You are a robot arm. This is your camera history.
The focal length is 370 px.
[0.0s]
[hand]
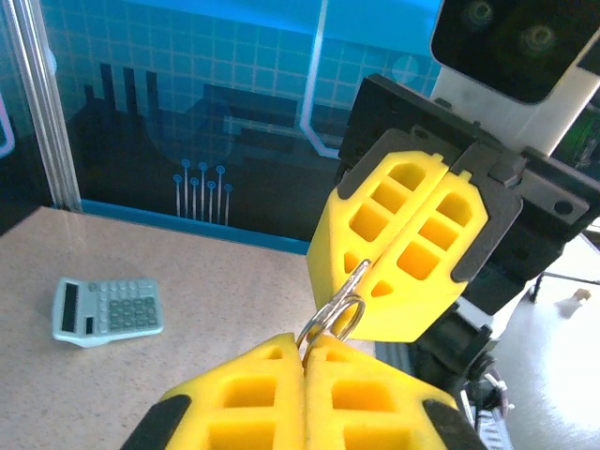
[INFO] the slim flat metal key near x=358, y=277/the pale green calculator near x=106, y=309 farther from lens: pale green calculator
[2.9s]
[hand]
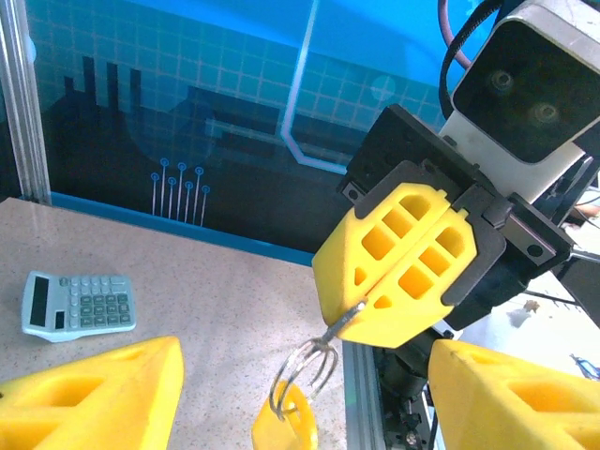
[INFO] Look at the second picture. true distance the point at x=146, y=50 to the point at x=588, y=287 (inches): 75.1
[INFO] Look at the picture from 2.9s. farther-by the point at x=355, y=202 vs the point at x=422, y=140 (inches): 1.8
